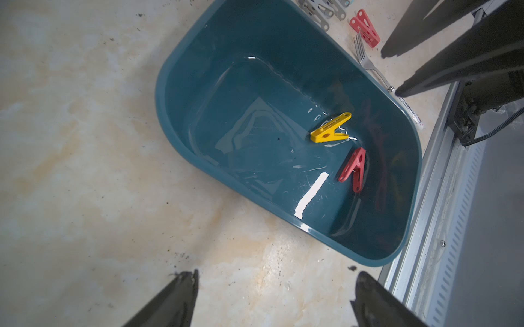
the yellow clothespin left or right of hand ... Right
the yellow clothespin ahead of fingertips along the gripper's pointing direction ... 15.2 cm
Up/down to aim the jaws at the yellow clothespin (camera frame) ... Up
